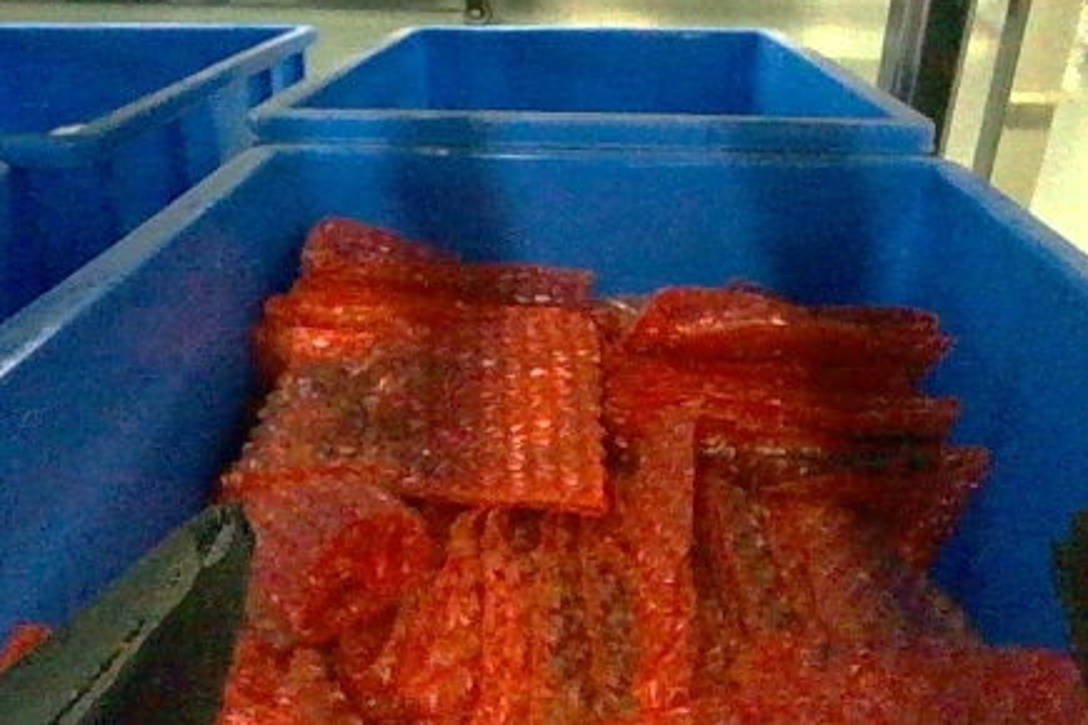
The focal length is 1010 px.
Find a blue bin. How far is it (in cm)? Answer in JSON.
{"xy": [486, 88], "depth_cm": 93.9}
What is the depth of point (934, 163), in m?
0.488
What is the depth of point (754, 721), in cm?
24.7
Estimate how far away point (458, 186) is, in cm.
50.6
